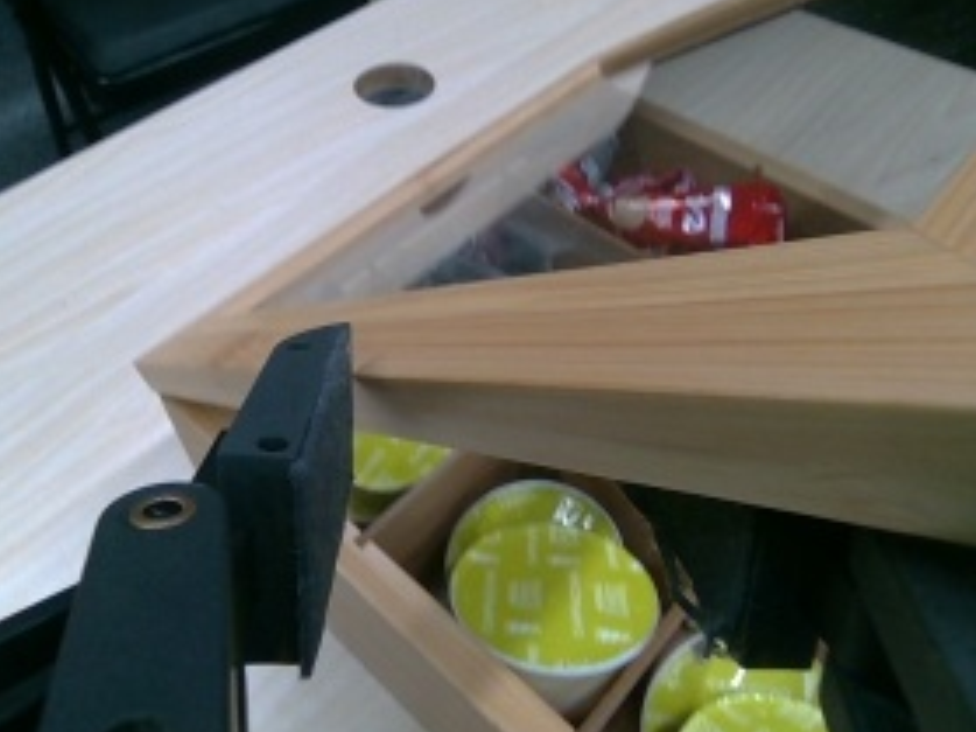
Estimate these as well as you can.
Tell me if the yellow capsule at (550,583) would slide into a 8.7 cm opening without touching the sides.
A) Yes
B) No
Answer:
A
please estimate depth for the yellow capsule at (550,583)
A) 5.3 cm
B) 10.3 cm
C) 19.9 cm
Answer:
C
